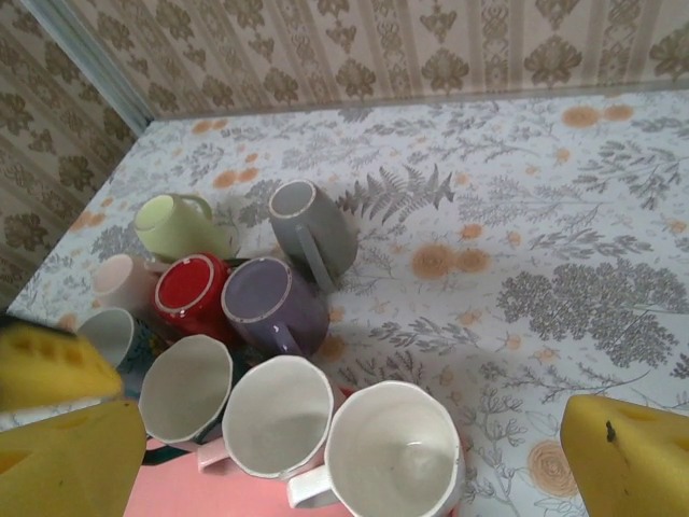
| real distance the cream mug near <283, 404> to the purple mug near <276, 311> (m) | 0.080 |
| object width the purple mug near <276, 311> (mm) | 80 |
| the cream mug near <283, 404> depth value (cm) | 33.9 |
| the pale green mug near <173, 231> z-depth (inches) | 18.8 |
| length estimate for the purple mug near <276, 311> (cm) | 11.5 |
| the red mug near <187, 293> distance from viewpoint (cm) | 42.2 |
